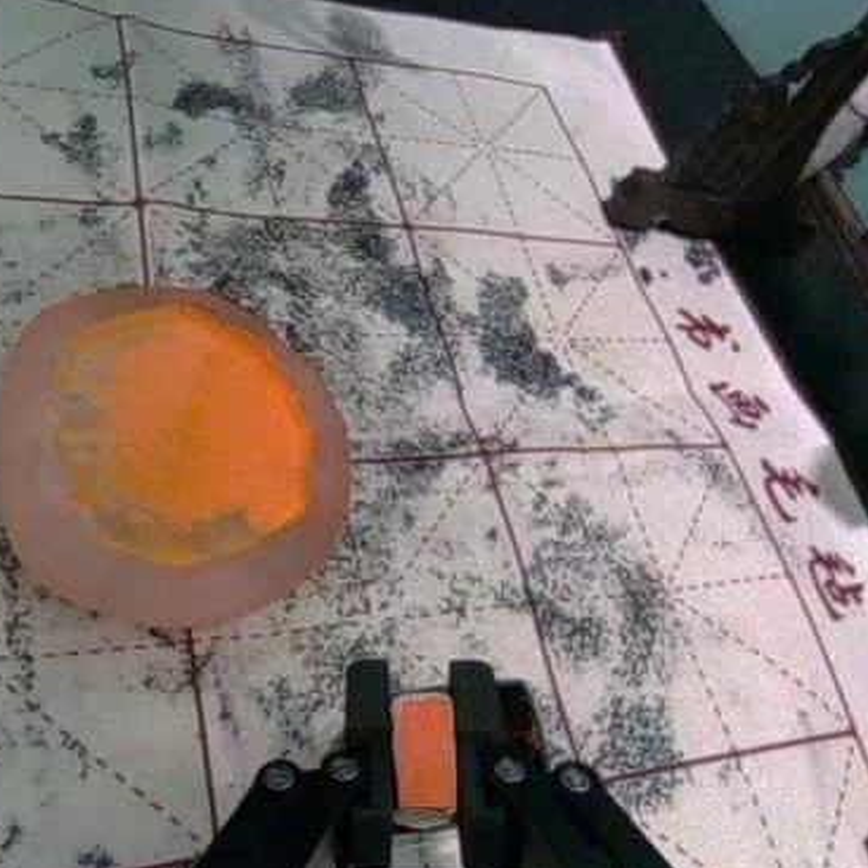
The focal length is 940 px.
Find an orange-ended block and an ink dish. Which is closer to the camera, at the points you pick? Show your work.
Orange-ended block: pixel (426, 760), depth ~ 14.9 cm
Ink dish: pixel (34, 452), depth ~ 23.6 cm
Compare the depths: 14.9 < 23.6
Answer: orange-ended block
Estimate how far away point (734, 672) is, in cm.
28.0
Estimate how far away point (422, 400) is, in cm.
30.4
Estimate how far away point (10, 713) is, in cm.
21.0
